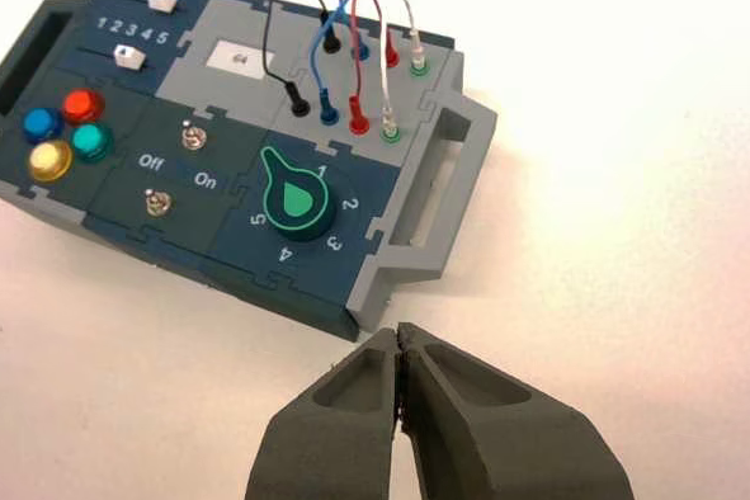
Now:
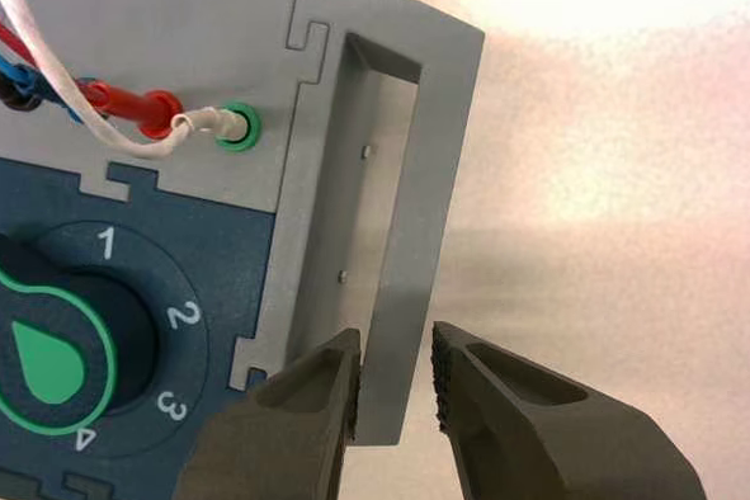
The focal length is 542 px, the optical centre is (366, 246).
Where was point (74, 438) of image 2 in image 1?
[280, 254]
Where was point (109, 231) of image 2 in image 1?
[324, 167]
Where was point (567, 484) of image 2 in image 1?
on the gripper
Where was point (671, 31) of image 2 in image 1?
[593, 157]
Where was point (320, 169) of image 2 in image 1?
[423, 155]
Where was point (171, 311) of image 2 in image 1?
[344, 202]
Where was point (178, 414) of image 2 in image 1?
[336, 247]
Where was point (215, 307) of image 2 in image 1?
[365, 203]
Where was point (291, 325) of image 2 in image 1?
[398, 215]
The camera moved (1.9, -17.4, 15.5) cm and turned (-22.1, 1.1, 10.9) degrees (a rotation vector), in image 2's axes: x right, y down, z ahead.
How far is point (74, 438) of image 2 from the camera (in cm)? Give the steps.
In image 1: (280, 254)
Lens distortion: small
With the camera's turn undone = (280, 254) rotated by (22.1, -1.1, -10.9) degrees = (245, 55)
Parallax in y = 55 - 438 = -383 px
Pixels from centre = 55 - 246 = -191 px
Depth = (focal length * move down - pixels from centre * move ahead) / parallax = (542 * (-17.4) - (-191) * 15.5) / (-383) = (-9430.8 - (-2960.5)) / (-383) = -6470.3 / (-383) = 16.9 cm
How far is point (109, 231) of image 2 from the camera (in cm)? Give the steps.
In image 1: (324, 167)
Lens distortion: small
With the camera's turn undone = (324, 167) rotated by (22.1, -1.1, -10.9) degrees = (268, -58)
Parallax in y = -58 - 231 = -289 px
Pixels from centre = -58 - 246 = -304 px
Depth = (focal length * move down - pixels from centre * move ahead) / parallax = (542 * (-17.4) - (-304) * 15.5) / (-289) = (-9430.8 - (-4712)) / (-289) = -4718.8 / (-289) = 16.3 cm
